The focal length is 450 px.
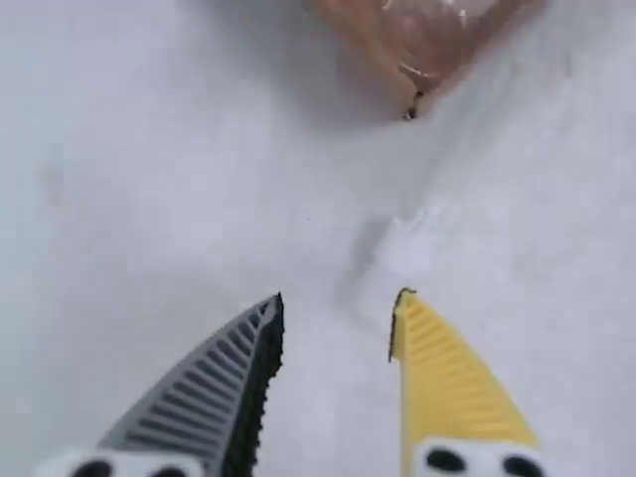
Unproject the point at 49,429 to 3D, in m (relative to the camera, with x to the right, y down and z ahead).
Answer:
(-0.151, 0.106, 0.252)

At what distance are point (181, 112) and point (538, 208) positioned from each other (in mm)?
165

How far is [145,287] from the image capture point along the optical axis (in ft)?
0.751

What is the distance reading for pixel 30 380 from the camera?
25.2 cm

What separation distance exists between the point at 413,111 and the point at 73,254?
0.612ft

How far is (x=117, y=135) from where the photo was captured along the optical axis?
0.224 m

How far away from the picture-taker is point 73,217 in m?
0.235

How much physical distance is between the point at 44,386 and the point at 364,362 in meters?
0.180

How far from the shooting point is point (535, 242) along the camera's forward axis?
18.6cm

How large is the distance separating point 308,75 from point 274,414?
0.525 feet

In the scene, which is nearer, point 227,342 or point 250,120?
point 227,342

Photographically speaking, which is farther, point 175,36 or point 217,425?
point 175,36

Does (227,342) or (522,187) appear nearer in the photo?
(227,342)

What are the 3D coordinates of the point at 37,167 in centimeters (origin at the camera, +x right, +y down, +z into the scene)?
(-14.8, -3.8, 23.7)

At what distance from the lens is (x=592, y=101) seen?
174mm

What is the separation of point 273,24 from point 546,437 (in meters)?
0.215

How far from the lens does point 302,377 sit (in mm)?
214

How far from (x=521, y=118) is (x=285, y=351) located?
5.70 inches

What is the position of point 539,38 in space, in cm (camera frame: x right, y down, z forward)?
(8.6, -7.9, 17.6)

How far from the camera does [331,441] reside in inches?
8.42

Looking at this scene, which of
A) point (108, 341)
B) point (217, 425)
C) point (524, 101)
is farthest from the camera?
point (108, 341)

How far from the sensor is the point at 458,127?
187mm

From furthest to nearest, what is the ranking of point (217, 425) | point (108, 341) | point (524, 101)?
point (108, 341) → point (524, 101) → point (217, 425)
